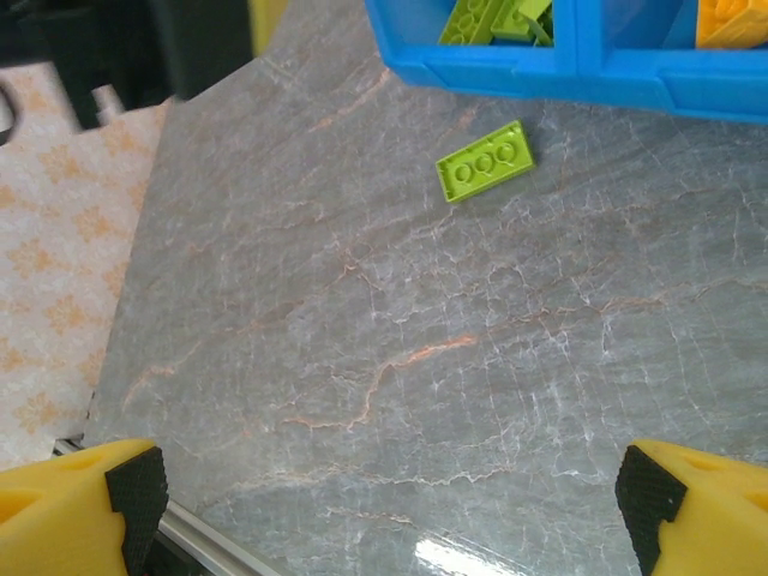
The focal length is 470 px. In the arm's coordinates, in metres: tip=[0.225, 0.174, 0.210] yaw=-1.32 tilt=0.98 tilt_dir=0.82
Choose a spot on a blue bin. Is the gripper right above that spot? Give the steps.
Blue bin: pixel (606, 59)
Going straight down, the gripper lands at: (631, 447)
Error right in the image ≈ 0.032 m (measured parallel to the ground, though from here the point appears left of the landing spot)
Error up in the image ≈ 0.185 m
Image right, in the arm's axes = (cos(yaw), sin(yaw)) = (cos(-1.32), sin(-1.32)) = (0.248, -0.969)
Image up, in the arm's axes = (-sin(yaw), cos(yaw)) = (0.969, 0.248)
Move = error right * image right + error up * image up = 0.032 * (0.248, -0.969) + 0.185 * (0.969, 0.248) = (0.187, 0.015) m
New position = tip + move = (0.225, 0.174) + (0.187, 0.015) = (0.412, 0.189) m
Length of the move = sqrt(0.187^2 + 0.015^2) = 0.188 m
Lined up (within 0.02 m)? 0.188 >= 0.02, so no
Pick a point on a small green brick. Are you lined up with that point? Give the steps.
Small green brick: pixel (510, 27)
Going straight down, the gripper lands at: (631, 447)
Error right in the image ≈ -0.030 m
Error up in the image ≈ 0.284 m
Image right, in the arm's axes = (cos(yaw), sin(yaw)) = (cos(-1.32), sin(-1.32)) = (0.248, -0.969)
Image up, in the arm's axes = (-sin(yaw), cos(yaw)) = (0.969, 0.248)
Move = error right * image right + error up * image up = -0.030 * (0.248, -0.969) + 0.284 * (0.969, 0.248) = (0.268, 0.100) m
New position = tip + move = (0.225, 0.174) + (0.268, 0.100) = (0.493, 0.274) m
Length of the move = sqrt(0.268^2 + 0.100^2) = 0.286 m
Lined up (within 0.02 m)? 0.286 >= 0.02, so no
